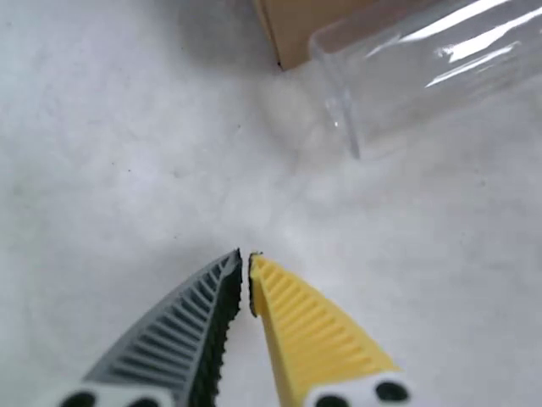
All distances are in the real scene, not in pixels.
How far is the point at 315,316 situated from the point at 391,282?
0.050 m

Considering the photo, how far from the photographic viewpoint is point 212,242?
0.483 feet

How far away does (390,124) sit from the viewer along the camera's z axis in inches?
5.50

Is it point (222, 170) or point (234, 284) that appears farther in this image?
point (222, 170)

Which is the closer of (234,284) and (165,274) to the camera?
(234,284)

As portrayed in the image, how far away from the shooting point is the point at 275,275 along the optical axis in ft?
0.386

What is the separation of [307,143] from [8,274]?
13.5cm

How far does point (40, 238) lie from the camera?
158 mm

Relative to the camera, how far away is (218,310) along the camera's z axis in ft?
0.339

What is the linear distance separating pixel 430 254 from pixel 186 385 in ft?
0.317

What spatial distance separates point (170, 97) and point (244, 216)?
5.6 centimetres

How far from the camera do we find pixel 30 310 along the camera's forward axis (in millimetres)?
157

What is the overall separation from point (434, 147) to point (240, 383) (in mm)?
113

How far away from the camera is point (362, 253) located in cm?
14.0

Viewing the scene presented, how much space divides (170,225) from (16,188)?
6.9cm

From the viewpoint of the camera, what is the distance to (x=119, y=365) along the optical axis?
0.269ft

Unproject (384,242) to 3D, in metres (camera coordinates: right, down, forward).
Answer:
(0.041, 0.014, 0.139)

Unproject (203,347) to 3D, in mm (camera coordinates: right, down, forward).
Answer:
(-16, 33, 89)

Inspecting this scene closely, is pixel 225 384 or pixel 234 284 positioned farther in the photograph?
pixel 225 384

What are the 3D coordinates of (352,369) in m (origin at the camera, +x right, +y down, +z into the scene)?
(0.018, 0.036, 0.084)

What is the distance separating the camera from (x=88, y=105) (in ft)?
0.515
